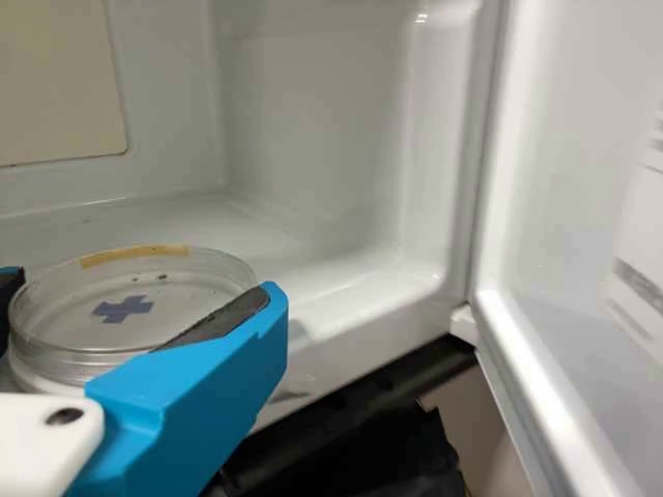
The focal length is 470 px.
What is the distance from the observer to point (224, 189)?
0.454 metres

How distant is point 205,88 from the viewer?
0.413 meters

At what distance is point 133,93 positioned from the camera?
0.386m

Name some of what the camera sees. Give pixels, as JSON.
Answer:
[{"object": "blue cross", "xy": [123, 309]}, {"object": "clear petri dish", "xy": [63, 323]}]

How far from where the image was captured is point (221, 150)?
0.440 metres
